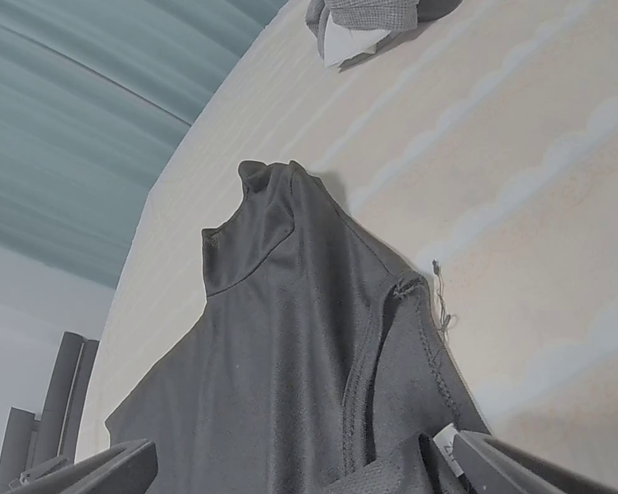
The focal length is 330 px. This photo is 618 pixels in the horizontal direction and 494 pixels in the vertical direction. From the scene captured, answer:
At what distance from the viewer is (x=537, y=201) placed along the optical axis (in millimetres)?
133

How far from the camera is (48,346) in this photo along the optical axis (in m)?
1.859

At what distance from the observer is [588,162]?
119 millimetres

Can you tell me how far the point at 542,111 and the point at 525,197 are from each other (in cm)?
5.4

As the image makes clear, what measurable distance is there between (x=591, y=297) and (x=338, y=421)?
0.131m

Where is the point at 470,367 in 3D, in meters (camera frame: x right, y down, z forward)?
(0.070, 0.050, 0.126)

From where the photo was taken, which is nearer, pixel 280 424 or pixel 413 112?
pixel 280 424

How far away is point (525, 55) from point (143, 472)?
0.274 metres

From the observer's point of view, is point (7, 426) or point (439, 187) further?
point (7, 426)

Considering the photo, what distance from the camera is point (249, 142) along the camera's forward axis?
502mm

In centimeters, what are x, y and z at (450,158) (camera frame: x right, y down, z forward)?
(8.4, -5.3, 18.4)

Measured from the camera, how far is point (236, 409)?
0.231 meters

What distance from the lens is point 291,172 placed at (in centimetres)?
24.9

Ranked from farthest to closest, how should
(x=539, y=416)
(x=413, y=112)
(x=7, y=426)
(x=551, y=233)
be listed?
1. (x=7, y=426)
2. (x=413, y=112)
3. (x=551, y=233)
4. (x=539, y=416)

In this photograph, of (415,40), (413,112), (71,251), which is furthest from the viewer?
(71,251)

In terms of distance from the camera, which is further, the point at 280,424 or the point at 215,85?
the point at 215,85

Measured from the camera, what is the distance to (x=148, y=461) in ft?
0.253

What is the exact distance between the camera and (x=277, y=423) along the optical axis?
184 millimetres

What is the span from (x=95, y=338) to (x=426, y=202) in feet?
8.772

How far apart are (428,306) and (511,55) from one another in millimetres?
170

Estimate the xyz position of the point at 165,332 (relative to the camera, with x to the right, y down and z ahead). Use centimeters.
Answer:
(-20.7, 12.1, 43.6)

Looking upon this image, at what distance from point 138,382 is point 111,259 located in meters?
2.086

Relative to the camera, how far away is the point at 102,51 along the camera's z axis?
1.197 metres
